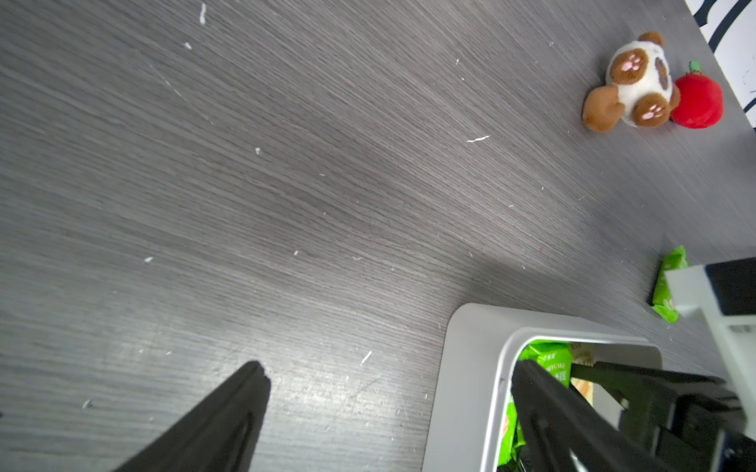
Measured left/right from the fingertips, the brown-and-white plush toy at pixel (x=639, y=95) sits 25 cm right.
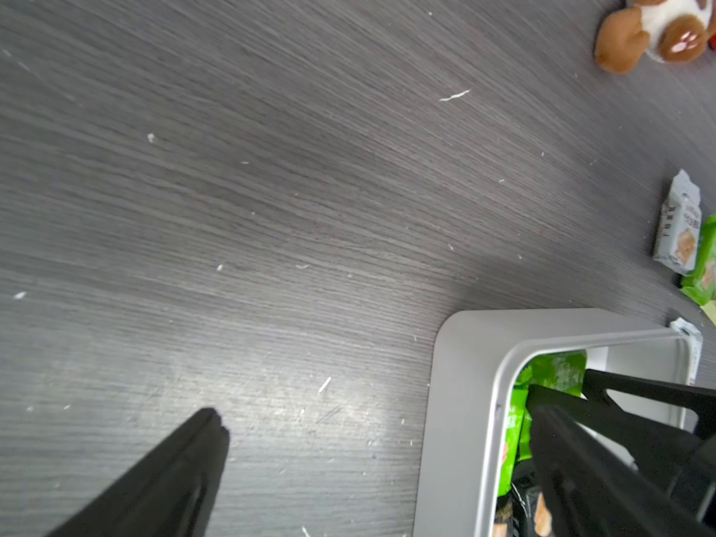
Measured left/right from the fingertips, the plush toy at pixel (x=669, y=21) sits 22 cm right.
